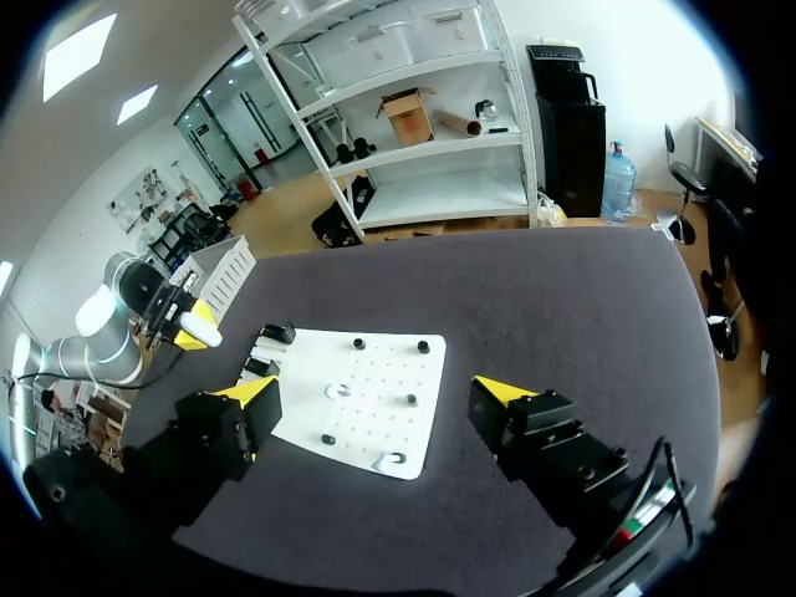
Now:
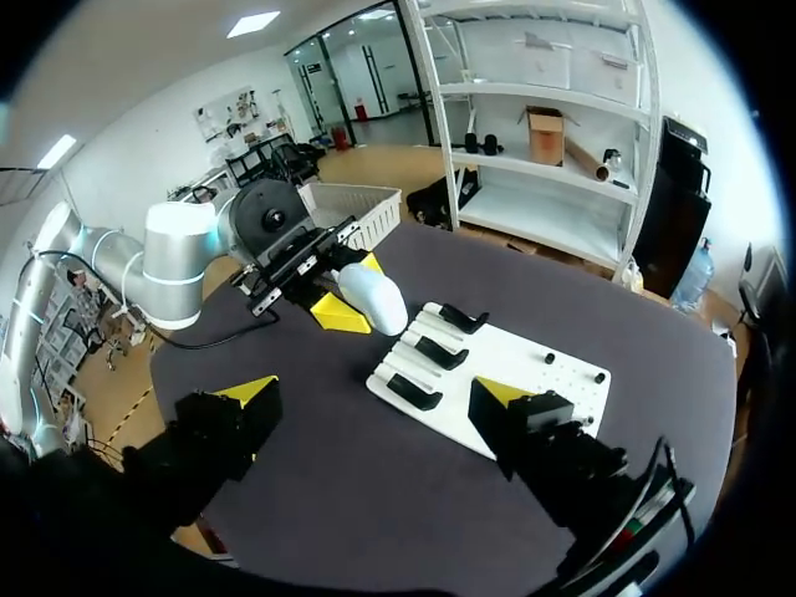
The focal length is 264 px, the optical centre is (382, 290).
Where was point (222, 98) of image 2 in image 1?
[129, 186]
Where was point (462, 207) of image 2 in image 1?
[360, 215]
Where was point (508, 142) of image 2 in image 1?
[379, 138]
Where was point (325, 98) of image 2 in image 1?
[221, 155]
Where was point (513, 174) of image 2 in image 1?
[398, 166]
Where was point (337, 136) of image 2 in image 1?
[243, 187]
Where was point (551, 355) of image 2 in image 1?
[359, 340]
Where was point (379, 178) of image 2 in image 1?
[289, 215]
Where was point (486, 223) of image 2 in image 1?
[388, 221]
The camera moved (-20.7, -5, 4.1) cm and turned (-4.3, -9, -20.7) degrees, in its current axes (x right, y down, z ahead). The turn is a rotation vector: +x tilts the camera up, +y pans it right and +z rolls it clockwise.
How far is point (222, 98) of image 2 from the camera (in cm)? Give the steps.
Match in image 1: (129, 186)
Lens distortion: too large to triangulate
Depth by eye: about 273.8 cm
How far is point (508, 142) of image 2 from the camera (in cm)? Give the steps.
Match in image 1: (379, 138)
Lens distortion: too large to triangulate
Depth by eye: about 136.2 cm
